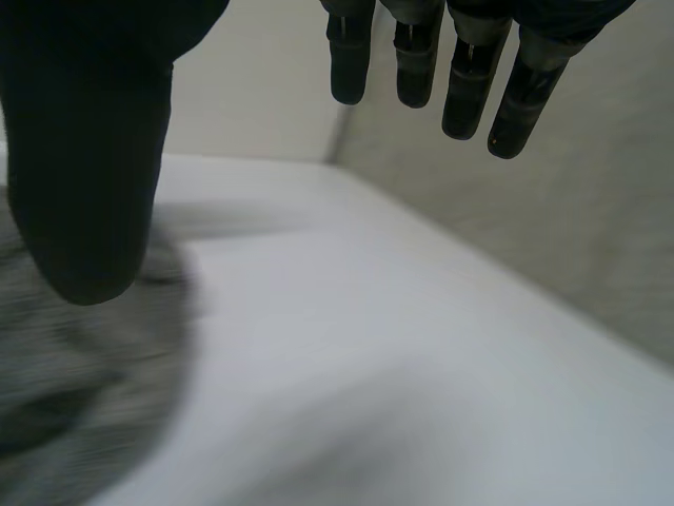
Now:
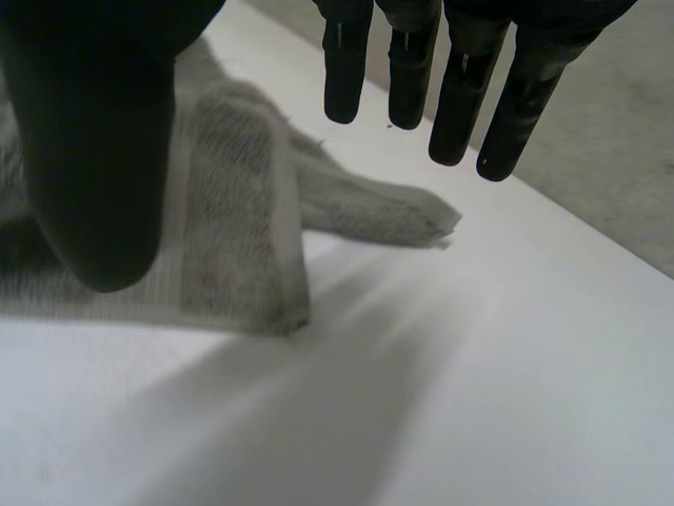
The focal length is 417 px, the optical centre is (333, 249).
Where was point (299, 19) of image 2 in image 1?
[463, 231]
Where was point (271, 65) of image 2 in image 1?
[465, 302]
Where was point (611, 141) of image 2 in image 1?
out of view
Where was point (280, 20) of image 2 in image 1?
[443, 229]
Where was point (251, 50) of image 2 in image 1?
[442, 282]
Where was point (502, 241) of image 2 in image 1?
out of view
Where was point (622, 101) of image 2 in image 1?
out of view
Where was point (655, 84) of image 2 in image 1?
out of view
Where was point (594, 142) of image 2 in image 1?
out of view
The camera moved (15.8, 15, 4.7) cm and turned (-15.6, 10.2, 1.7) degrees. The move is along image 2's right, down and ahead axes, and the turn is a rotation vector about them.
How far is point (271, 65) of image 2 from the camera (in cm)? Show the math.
Same point in image 1: (465, 302)
Lens distortion: small
Without the rotation = (465, 302) rotated by (15.6, -10.2, -1.7) degrees = (387, 185)
Parallax in y = 185 - 65 = 120 px
Pixels from centre = 185 - 249 = -64 px
Depth = (focal length * move down - pixels from centre * move ahead) / parallax = (417 * 15 - (-64) * 4.7) / 120 = (6255 - (-300.8)) / 120 = 6555.8 / 120 = 54.6 cm
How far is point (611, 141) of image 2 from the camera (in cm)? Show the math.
Same point in image 1: out of view, so can't triangulate
Depth by eye ~ 51.1 cm
